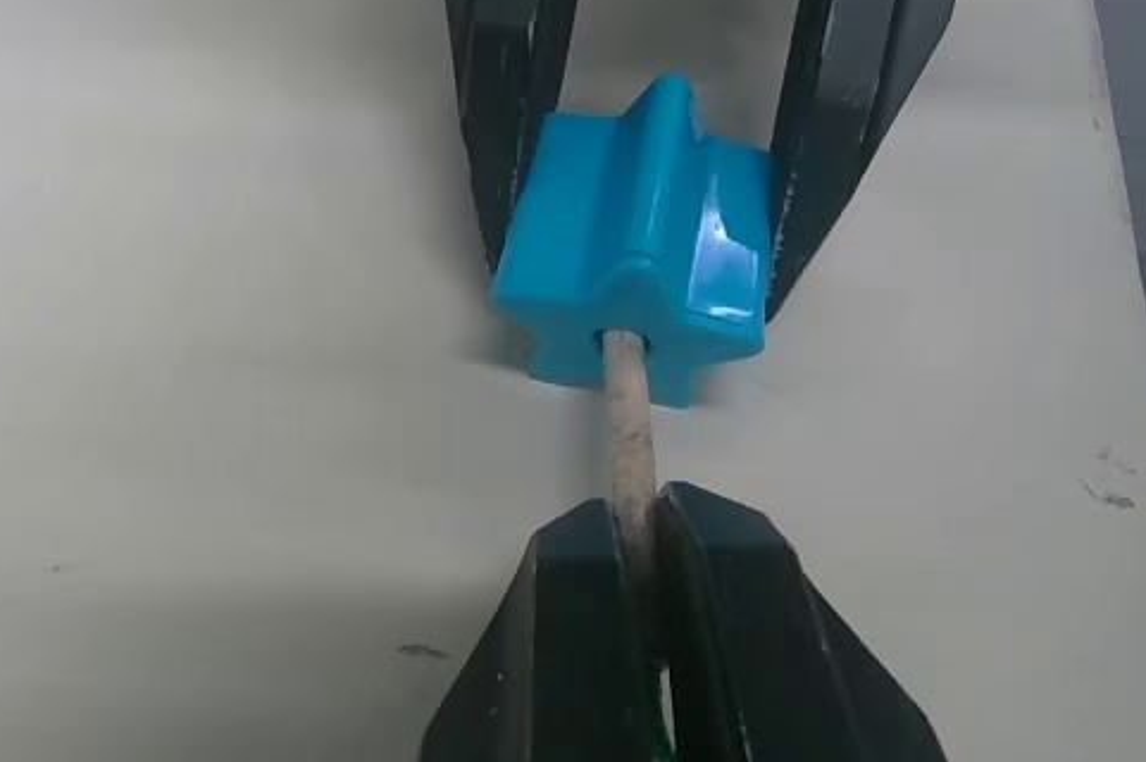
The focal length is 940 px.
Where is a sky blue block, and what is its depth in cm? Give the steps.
Pixel: (642, 232)
Edges: (518, 208), (768, 260)
Size in the image = sqrt((768 - 518)^2 + (260 - 208)^2) = 255 px
Physical size ≈ 3.2 cm
Depth = focal length * physical size / size in the image = 940 * 3.2 / 255 = 11.8 cm
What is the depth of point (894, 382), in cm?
13.1
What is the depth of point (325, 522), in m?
0.12
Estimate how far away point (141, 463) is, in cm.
12.0
